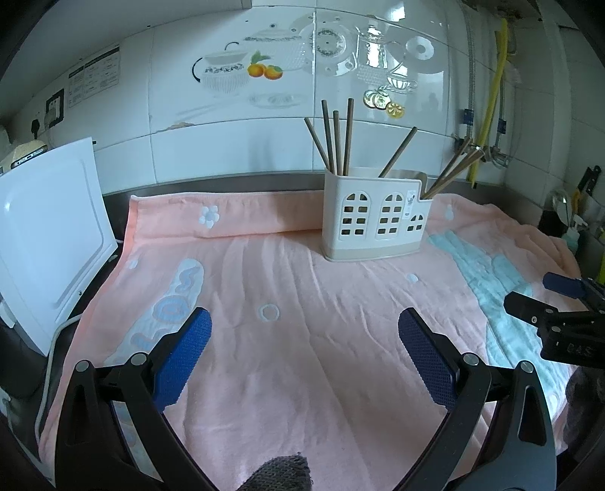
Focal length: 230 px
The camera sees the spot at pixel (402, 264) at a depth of 37.7 centimetres.
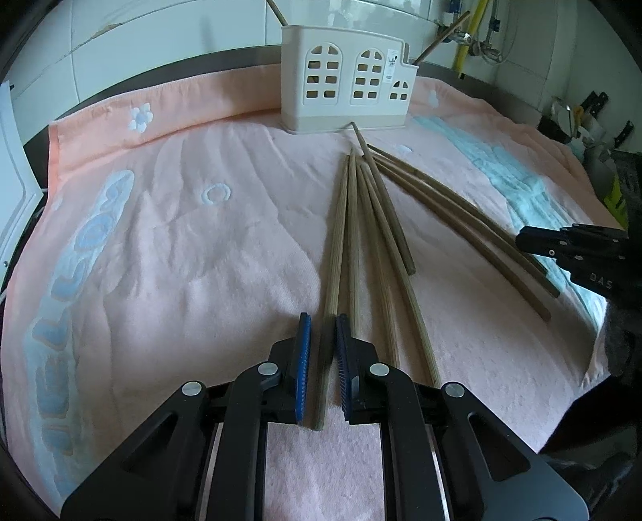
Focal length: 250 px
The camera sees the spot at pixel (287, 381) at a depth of 6.9 centimetres.
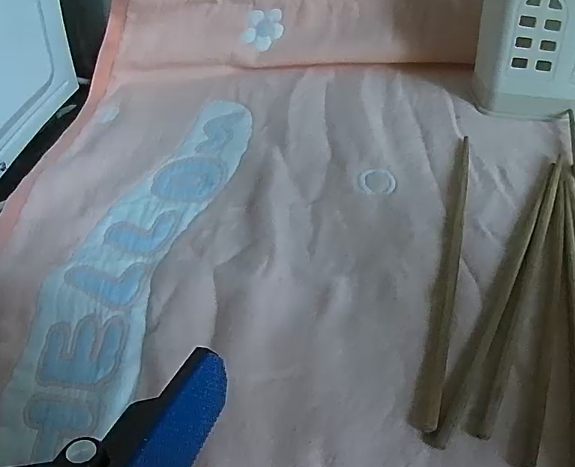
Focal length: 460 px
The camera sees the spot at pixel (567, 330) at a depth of 20.3 centimetres.
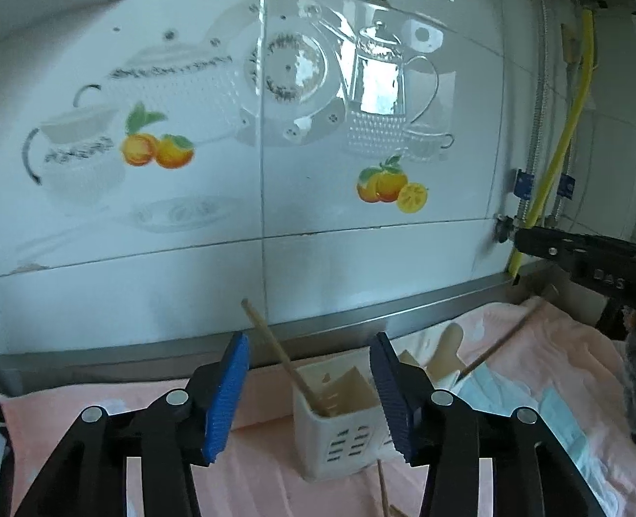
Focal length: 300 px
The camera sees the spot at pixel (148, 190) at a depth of 23.1 centimetres.
